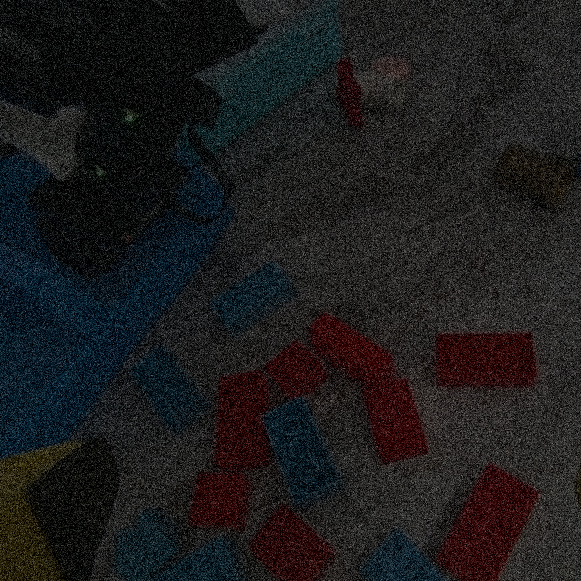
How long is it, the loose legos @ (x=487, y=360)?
~2.6 inches
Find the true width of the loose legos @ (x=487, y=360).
~1.4 inches
